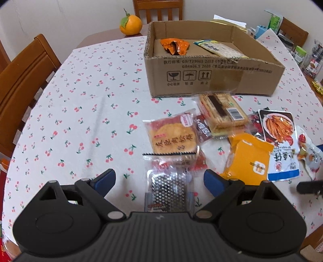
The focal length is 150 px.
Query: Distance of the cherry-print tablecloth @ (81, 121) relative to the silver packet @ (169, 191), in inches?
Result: 7.5 inches
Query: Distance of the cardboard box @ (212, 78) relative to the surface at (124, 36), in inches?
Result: 15.8 inches
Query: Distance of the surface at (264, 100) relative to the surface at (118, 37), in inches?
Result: 19.3 inches
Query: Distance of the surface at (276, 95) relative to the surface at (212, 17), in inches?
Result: 46.3 inches
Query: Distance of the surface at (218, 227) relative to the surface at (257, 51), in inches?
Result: 14.7 inches
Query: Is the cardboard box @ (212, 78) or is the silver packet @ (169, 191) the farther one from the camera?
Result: The cardboard box
